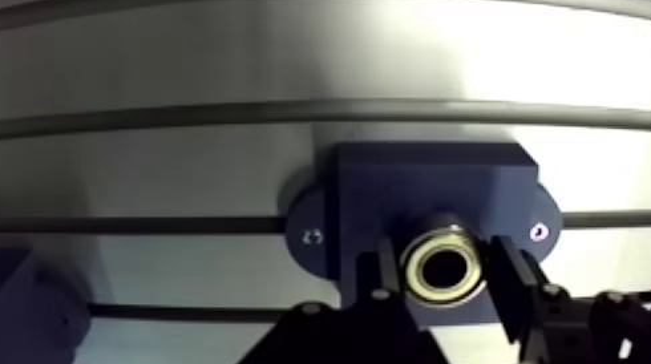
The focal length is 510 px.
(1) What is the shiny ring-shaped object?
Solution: It looks like a metal bearing.
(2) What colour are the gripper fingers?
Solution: Black.
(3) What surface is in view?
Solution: It is a pale, shiny surface with long dark slots running across it.
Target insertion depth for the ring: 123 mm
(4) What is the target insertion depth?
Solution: The target insertion depth is 123 mm.
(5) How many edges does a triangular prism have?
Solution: A triangular prism has nine edges.
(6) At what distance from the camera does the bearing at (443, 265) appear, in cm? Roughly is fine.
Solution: 18 cm
